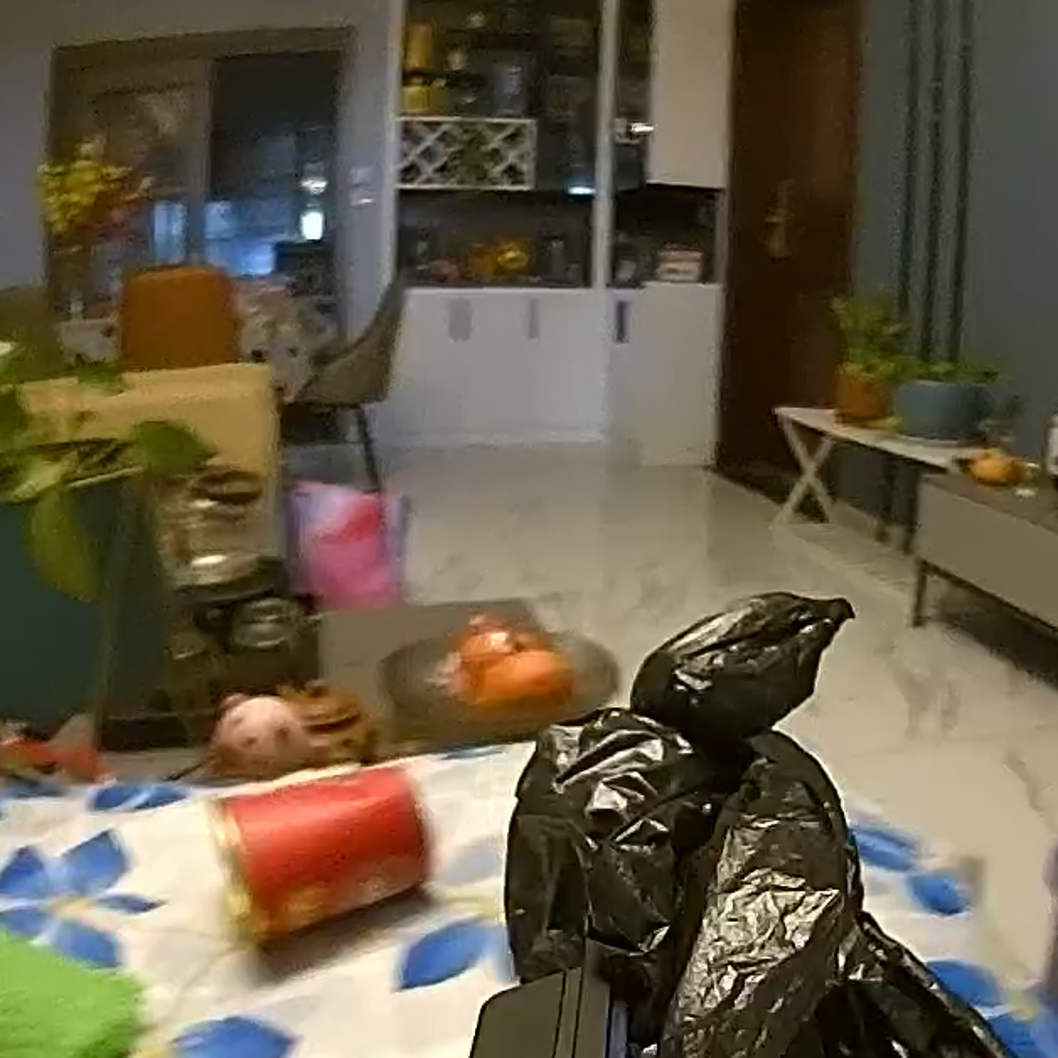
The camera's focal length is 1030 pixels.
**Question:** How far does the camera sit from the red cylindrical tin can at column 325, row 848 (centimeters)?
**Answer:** ~37.7 cm

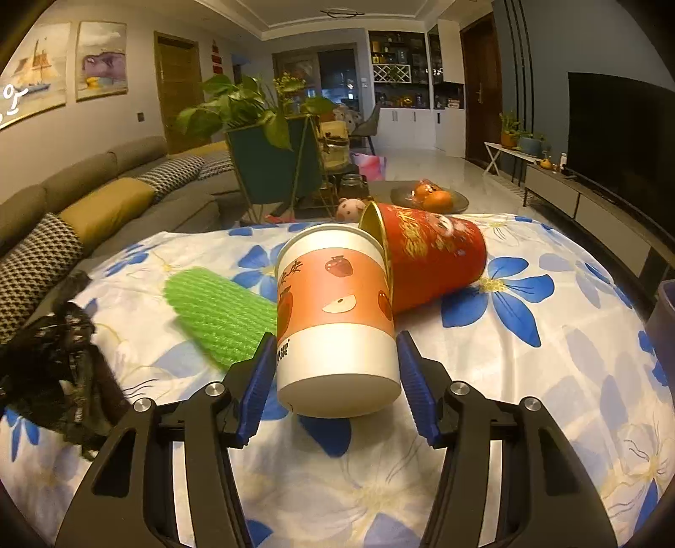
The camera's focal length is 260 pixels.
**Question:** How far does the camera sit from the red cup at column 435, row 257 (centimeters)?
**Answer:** ~14.8 cm

